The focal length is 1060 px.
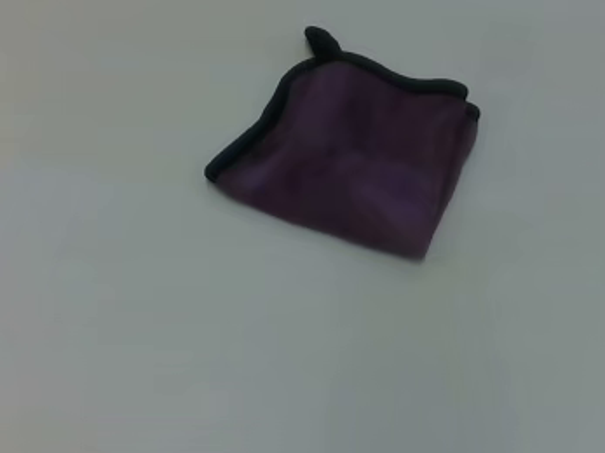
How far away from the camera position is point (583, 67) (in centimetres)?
64.9

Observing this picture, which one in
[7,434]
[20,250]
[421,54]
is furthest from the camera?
[421,54]

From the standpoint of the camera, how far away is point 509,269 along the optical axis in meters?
0.564

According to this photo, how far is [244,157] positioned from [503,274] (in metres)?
0.154

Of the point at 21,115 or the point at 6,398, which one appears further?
the point at 21,115

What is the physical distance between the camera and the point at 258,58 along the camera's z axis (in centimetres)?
64.5

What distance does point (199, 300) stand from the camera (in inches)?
21.51

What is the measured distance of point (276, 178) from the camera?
577 millimetres

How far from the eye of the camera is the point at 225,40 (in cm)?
65.2

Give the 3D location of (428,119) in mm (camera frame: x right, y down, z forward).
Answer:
(71, -61, 602)

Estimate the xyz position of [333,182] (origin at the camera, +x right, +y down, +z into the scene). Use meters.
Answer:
(0.017, -0.024, 0.577)

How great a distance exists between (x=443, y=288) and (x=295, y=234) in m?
0.085

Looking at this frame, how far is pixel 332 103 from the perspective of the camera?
23.69 inches

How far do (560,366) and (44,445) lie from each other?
256 mm

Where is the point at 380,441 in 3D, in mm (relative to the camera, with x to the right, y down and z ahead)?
(38, 103, 504)

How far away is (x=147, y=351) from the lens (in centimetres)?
52.9

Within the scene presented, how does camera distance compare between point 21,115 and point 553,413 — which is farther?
point 21,115

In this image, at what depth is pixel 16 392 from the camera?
51.4cm

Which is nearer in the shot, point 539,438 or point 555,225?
point 539,438

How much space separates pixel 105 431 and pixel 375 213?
0.180m

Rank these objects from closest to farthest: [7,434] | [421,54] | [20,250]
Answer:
1. [7,434]
2. [20,250]
3. [421,54]

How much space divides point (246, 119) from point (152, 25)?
0.094 m

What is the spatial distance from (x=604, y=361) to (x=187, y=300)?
21.4 cm
